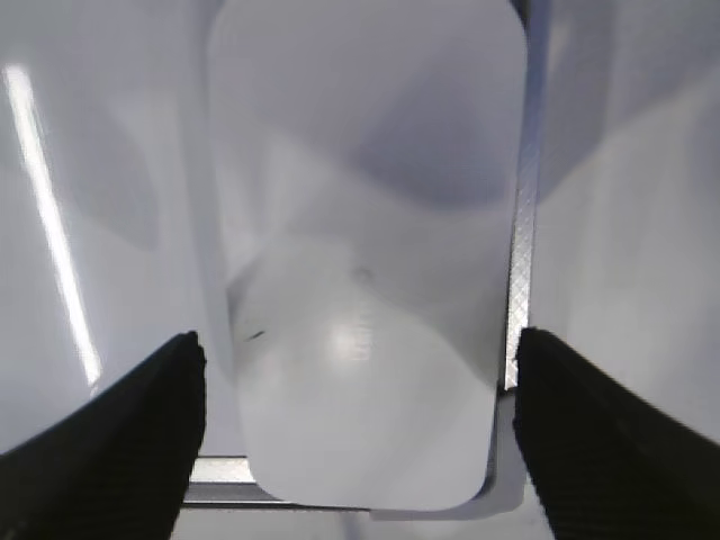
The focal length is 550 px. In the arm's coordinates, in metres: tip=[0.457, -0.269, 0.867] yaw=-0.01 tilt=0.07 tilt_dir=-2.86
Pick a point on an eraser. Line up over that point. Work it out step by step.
Eraser: pixel (360, 225)
Spot straight below the gripper: (360, 325)
Gap right in the image ~ 0.000 m
Gap up in the image ~ 0.025 m
Image right, in the arm's axes = (cos(yaw), sin(yaw)) = (cos(-0.01), sin(-0.01)) = (1.000, -0.010)
Image up, in the arm's axes = (-sin(yaw), cos(yaw)) = (0.010, 1.000)
Move = gap right * image right + gap up * image up = 0.000 * (1.000, -0.010) + 0.025 * (0.010, 1.000) = (0.000, 0.025) m
Target = tip + move = (0.457, -0.269) + (0.000, 0.025) = (0.457, -0.244) m
Distance to move = sqrt(0.000**2 + 0.025**2) = 0.025 m
Lined up already (within 0.02 m)? 0.025 >= 0.02, so no
